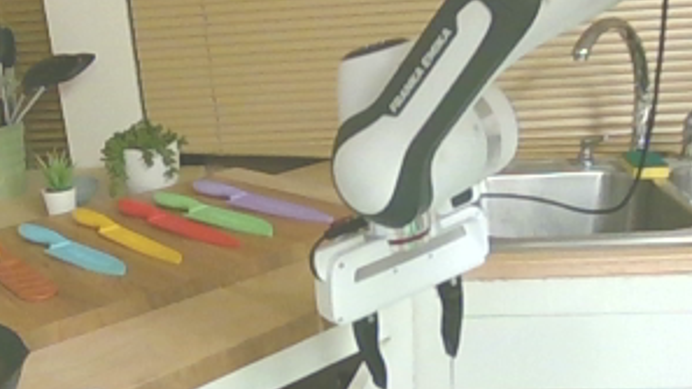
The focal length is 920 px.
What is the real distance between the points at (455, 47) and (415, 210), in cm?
14.6
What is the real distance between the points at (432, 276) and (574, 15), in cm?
36.8
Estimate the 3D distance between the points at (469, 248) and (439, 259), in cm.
4.0
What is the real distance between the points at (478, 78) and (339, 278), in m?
0.29
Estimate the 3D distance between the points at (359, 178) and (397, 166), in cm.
3.7
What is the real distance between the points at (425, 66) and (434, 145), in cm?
6.4
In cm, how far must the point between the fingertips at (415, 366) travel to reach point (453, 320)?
6.6
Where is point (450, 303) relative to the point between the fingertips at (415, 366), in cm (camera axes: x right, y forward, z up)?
3.6, -1.8, 7.0
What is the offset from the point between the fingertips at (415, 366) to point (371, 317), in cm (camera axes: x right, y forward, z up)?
-5.4, -6.5, 5.5
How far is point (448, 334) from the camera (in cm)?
101.1
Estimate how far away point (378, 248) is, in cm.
91.8
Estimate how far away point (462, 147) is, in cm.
77.6
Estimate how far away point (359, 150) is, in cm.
75.4
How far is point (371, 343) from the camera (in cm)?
96.1
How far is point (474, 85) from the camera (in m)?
0.67
